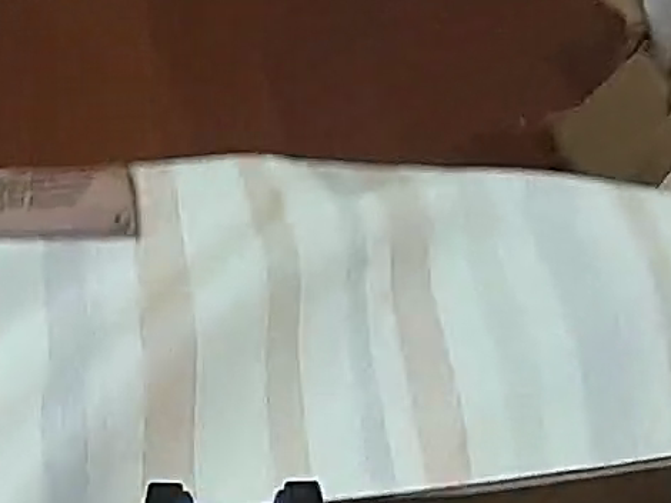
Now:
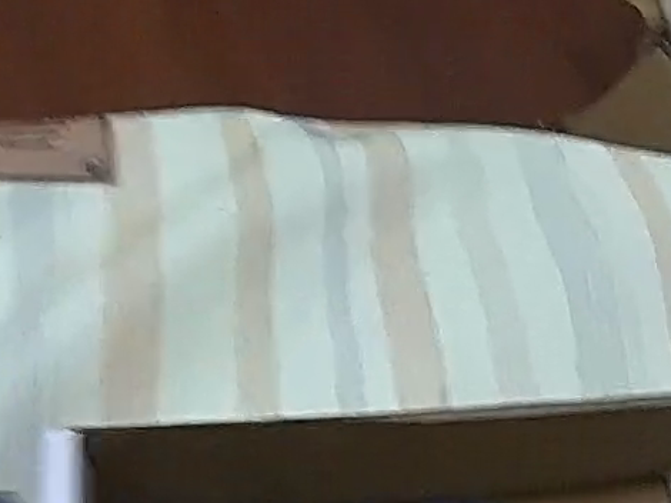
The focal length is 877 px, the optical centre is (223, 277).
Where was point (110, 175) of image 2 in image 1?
[137, 228]
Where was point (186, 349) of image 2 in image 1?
[220, 406]
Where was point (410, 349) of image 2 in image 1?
[430, 402]
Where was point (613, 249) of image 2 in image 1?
[617, 291]
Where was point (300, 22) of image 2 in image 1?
[282, 23]
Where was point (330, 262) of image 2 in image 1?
[353, 314]
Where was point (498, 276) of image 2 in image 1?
[511, 322]
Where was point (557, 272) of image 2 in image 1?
[565, 316]
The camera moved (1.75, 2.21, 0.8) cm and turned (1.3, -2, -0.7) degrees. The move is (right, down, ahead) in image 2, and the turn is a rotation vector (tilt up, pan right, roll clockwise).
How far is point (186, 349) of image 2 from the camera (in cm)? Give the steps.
Match in image 1: (220, 406)
Lens distortion: small
Without the rotation = (220, 406) rotated by (-1.3, 2, 0.7) degrees = (249, 427)
Disparity in y = 427 - 349 = 78 px
Pixels from centre = 427 - 277 = 150 px
Depth = (focal length * move down - pixels from centre * move ahead) / disparity = (877 * 2.21 - 150 * 0.8) / 78 = (1938.17 - 120) / 78 = 1818.17 / 78 = 23.3 cm
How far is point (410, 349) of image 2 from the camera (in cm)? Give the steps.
Match in image 1: (430, 402)
Lens distortion: small
Without the rotation = (430, 402) rotated by (-1.3, 2, 0.7) degrees = (462, 426)
Disparity in y = 426 - 349 = 77 px
Pixels from centre = 426 - 277 = 149 px
Depth = (focal length * move down - pixels from centre * move ahead) / disparity = (877 * 2.21 - 149 * 0.8) / 77 = (1938.17 - 119.2) / 77 = 1818.97 / 77 = 23.6 cm
